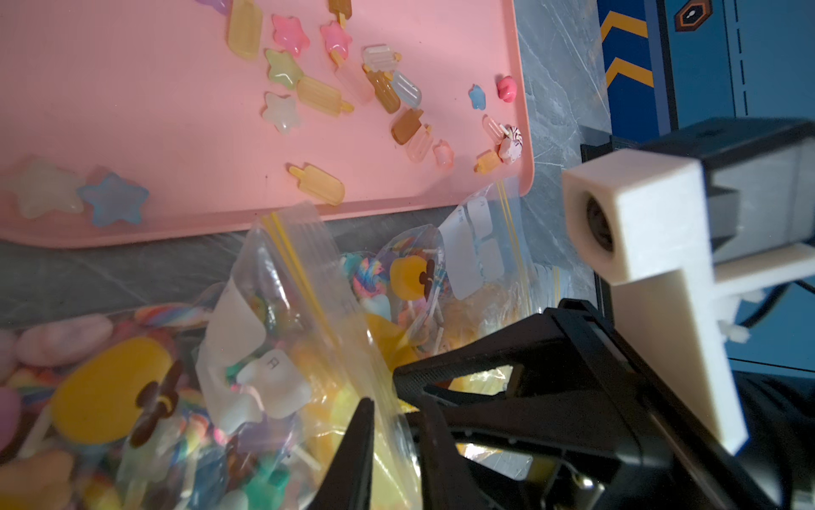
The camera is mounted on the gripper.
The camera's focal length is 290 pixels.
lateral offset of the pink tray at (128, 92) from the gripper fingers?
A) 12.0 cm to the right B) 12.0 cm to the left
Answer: B)
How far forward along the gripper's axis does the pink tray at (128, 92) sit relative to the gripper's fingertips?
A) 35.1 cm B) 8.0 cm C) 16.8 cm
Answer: B)
